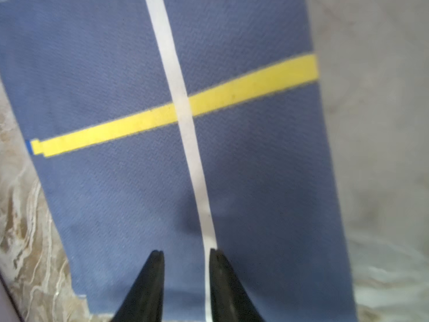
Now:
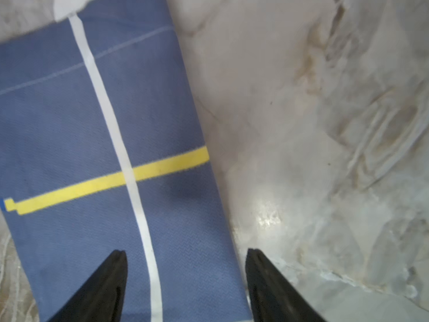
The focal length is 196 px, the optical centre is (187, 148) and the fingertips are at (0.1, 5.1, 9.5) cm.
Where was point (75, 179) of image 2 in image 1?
[110, 114]
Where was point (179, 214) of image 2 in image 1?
[260, 165]
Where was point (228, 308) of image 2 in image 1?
[326, 310]
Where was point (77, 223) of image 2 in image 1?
[112, 173]
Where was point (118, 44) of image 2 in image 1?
out of view
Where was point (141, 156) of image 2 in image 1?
[204, 75]
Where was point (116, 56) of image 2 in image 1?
out of view
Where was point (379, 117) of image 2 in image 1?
out of view
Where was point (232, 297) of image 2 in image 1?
[334, 296]
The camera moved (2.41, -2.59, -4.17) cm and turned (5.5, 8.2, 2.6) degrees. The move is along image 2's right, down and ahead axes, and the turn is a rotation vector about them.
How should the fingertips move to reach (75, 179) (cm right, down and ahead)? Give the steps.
In image 1: (110, 114)
Lens distortion: small
Corrected for the turn = (110, 114) rotated by (-5.5, -8.2, -2.6) degrees = (75, 136)
Shift in y = 136 - 179 = -43 px
Pixels from centre = 136 - 148 = -12 px
Depth = (focal length × move down - pixels from centre × move ahead) / shift = (196 × (-2.59) - (-12) × (-4.17)) / (-43) = (-507.64 - 50.04) / (-43) = -557.68 / (-43) = 13.0 cm
Right of the camera ≈ -7.5 cm
Down from the camera ≈ 1.9 cm
From the fingertips = (right, down, depth) - fingertips = (-7.5, 1.9, 13.0) - (0.1, 5.1, 9.5) = (-7.6, -3.2, 3.5) cm
Between the fingers? no
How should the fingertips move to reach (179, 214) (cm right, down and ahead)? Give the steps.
In image 1: (260, 165)
Lens distortion: small
Corrected for the turn = (260, 165) rotated by (-5.5, -8.2, -2.6) degrees = (231, 180)
Shift in x = 231 - 179 = 52 px
Pixels from centre = 231 - 187 = 44 px
Depth = (focal length × move right - pixels from centre × move ahead) / shift = (196 × 2.41 - 44 × (-4.17)) / 52 = (472.36 - (-183.48)) / 52 = 655.84 / 52 = 12.6 cm
Right of the camera ≈ -0.5 cm
Down from the camera ≈ 3.9 cm
From the fingertips = (right, down, depth) - fingertips = (-0.5, 3.9, 12.6) - (0.1, 5.1, 9.5) = (-0.6, -1.2, 3.1) cm
Between the fingers? no
